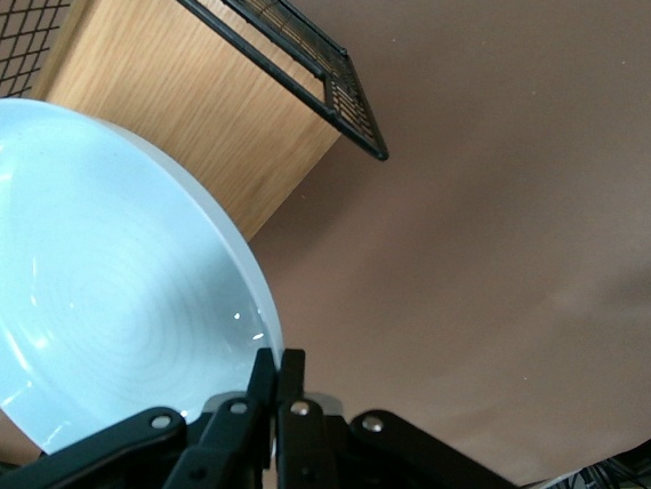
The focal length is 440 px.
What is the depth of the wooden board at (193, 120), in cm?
24.0
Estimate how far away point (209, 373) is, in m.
0.189
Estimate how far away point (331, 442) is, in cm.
11.0
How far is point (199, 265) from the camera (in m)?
0.167
